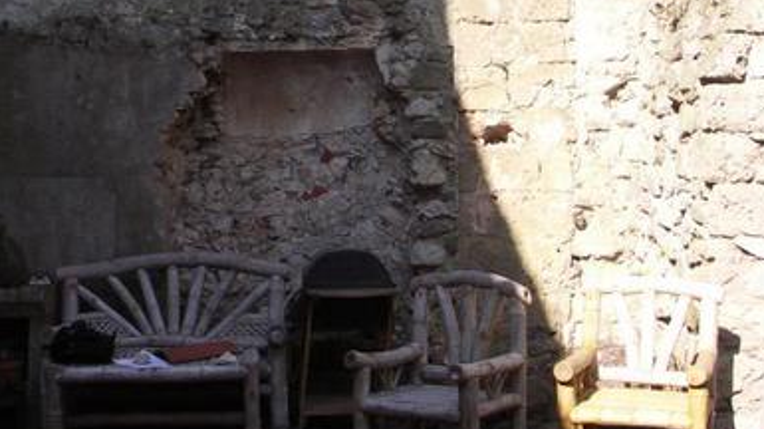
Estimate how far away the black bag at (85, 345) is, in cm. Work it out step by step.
Opposite edges: (47, 345), (116, 345)
Physical size ≈ 35.1 cm
Size in the image = 116 - 47 = 69 px
Focal length ≈ 1300 px
Distance from the camera = focal length · physical size / size in the image = 1300 · 35.1 / 69 = 661.3 cm
